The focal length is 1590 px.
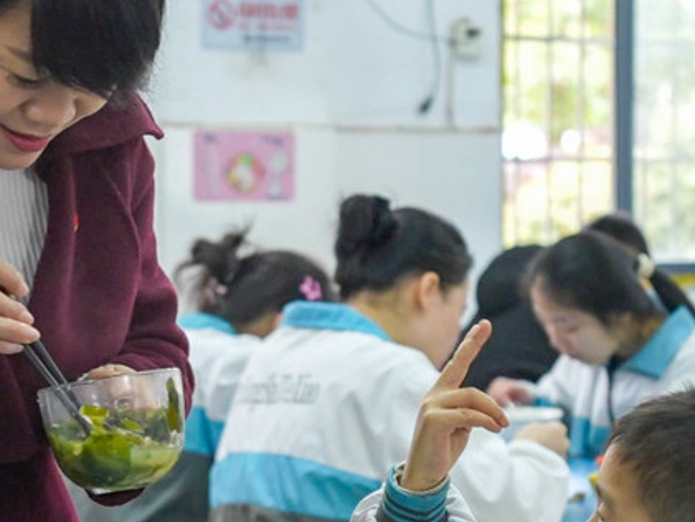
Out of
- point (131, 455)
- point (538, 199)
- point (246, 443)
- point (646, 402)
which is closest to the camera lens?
point (131, 455)

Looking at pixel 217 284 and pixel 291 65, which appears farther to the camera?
pixel 291 65

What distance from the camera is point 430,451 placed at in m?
1.54

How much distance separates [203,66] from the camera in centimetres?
516

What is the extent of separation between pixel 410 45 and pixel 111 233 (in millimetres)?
4195

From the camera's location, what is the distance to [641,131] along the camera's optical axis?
6.52 meters

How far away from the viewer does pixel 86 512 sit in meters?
3.34

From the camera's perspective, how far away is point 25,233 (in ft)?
5.10

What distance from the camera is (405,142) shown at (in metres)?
5.66

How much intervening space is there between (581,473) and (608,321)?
1.27ft

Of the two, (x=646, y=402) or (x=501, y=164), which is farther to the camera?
(x=501, y=164)

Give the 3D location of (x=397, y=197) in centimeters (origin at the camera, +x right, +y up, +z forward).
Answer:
(17, 22, 563)

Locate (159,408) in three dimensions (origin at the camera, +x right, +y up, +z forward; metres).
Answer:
(-0.17, -0.14, 1.45)

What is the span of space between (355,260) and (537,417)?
2.51ft

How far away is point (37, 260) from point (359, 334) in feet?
4.18

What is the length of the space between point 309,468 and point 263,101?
274 cm

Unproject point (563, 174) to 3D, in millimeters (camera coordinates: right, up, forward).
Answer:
(835, 337, 6333)

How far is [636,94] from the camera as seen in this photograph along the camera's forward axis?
646cm

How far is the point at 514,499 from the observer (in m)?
2.65

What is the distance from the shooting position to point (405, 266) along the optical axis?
2.95 metres

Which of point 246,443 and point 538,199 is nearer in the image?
point 246,443

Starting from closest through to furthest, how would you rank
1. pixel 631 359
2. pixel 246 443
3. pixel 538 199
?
pixel 246 443
pixel 631 359
pixel 538 199

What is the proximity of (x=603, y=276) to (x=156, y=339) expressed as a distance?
88.8 inches
